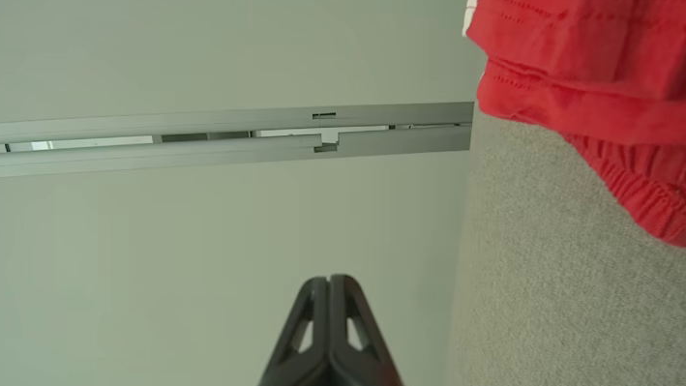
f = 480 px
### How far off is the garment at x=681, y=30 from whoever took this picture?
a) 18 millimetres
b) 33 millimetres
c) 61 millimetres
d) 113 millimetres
d)

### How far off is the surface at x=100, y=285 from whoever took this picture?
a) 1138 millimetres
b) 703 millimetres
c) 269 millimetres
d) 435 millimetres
b)

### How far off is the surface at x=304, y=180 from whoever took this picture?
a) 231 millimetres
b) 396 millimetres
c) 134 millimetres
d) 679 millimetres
d)

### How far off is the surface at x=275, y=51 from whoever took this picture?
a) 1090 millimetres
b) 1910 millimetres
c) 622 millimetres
c)

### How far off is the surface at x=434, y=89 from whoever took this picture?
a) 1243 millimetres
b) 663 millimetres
b)

